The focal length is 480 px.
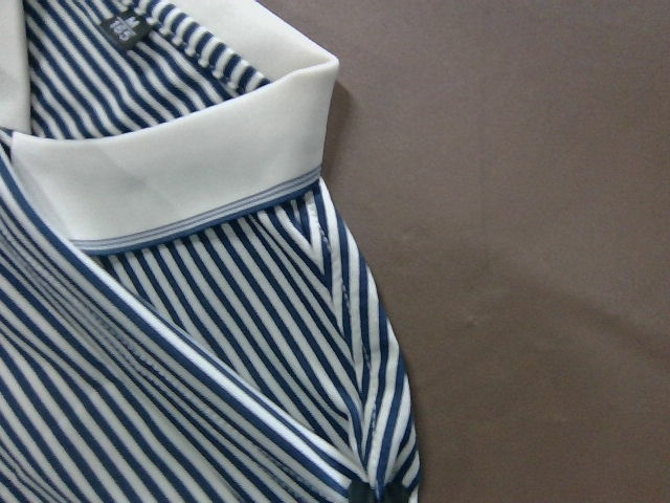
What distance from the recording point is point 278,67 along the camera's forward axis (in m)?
0.167

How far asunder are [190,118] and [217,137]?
0.013 meters

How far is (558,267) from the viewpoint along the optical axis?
159 millimetres

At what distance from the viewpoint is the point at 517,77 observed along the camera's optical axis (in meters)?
0.165

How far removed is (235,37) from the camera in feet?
0.562

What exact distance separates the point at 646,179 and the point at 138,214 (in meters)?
0.173

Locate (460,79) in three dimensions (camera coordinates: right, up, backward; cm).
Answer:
(4.3, 5.9, -16.8)

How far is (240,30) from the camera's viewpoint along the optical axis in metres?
0.171

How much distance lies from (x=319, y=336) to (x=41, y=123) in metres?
0.138

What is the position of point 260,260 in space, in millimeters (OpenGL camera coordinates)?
(-27, -4, -170)

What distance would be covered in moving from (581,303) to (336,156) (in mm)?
96

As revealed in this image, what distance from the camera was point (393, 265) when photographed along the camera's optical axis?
0.167 meters

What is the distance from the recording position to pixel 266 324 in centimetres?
16.8

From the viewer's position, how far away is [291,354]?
0.165 meters

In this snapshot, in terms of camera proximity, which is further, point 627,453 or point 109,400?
point 109,400

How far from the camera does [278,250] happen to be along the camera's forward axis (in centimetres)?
16.7

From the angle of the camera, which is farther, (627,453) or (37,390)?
(37,390)

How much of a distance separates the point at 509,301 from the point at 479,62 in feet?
0.270

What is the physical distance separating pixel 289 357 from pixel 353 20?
0.122 metres

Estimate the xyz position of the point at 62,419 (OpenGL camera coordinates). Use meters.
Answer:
(-0.098, -0.061, -0.173)
